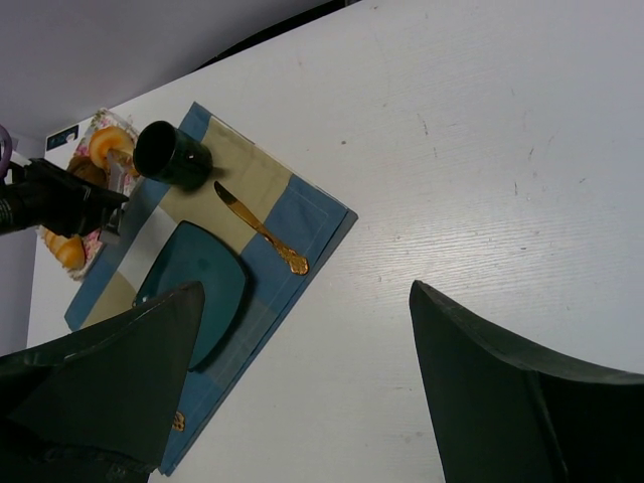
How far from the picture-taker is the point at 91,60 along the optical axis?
0.68 metres

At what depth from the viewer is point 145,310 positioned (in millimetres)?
107

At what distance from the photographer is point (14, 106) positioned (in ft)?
2.53

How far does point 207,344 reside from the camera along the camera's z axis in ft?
1.84

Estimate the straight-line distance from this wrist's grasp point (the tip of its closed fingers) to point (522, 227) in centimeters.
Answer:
36.1

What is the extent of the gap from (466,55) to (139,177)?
0.57 m

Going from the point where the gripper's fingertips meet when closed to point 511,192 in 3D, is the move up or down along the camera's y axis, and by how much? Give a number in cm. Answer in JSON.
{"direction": "up", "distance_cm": 7.8}

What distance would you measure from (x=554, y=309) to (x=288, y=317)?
12.44 inches

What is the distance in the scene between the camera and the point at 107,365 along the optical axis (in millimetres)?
80

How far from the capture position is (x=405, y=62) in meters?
0.52

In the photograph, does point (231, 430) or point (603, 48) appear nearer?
point (603, 48)

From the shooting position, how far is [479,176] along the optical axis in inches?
18.03

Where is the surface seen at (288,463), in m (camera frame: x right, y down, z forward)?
(-0.043, 0.275, 0.498)

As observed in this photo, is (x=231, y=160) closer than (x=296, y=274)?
No

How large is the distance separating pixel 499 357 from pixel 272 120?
0.58 metres

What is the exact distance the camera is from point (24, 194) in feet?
1.51

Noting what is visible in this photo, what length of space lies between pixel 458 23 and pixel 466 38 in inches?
1.03

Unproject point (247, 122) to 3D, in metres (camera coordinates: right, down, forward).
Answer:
(-0.119, -0.199, 0.624)

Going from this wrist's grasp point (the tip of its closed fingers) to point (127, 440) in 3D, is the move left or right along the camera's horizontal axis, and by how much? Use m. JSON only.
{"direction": "left", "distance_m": 0.038}

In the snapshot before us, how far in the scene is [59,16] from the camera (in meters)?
0.59

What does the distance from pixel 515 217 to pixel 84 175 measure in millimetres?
721

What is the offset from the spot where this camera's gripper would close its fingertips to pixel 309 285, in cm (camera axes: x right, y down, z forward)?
(-1.1, 3.4, 37.9)

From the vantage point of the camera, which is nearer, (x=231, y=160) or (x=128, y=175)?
(x=231, y=160)

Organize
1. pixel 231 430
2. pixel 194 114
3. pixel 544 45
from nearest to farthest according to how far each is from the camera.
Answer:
pixel 544 45 < pixel 231 430 < pixel 194 114

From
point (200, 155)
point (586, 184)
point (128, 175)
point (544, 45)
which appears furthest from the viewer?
point (128, 175)

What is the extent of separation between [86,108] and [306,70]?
0.50 meters

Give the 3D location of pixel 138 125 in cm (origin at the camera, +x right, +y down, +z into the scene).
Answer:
(-34.9, -23.2, 74.2)
